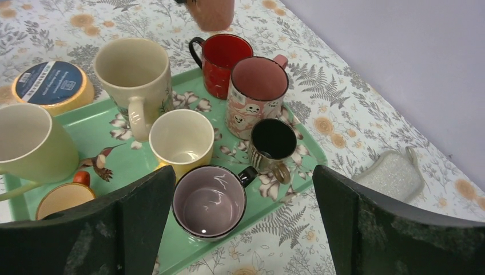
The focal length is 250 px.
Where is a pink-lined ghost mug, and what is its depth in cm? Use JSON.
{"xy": [258, 84], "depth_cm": 42.7}
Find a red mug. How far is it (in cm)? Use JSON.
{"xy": [226, 48], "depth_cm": 46.0}
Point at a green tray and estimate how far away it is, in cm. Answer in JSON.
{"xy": [95, 124], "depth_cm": 41.8}
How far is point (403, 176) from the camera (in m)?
0.44
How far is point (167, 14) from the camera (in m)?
0.58
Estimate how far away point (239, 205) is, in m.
0.32
